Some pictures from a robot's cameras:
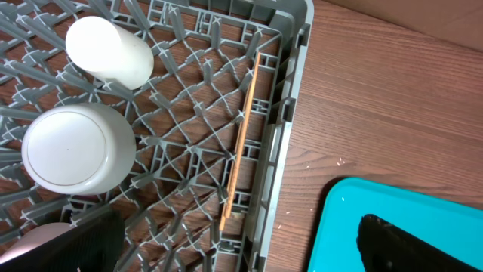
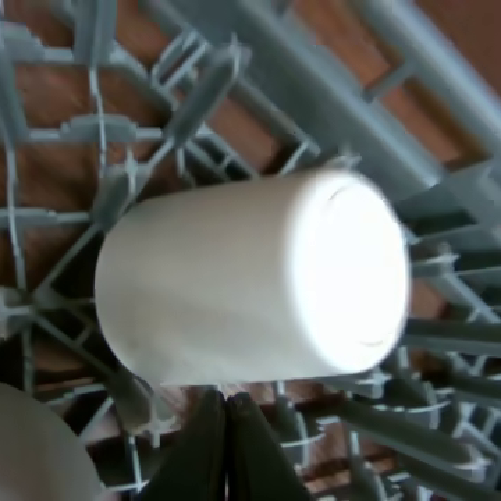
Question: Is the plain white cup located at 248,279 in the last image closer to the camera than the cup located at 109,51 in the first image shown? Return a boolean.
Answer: true

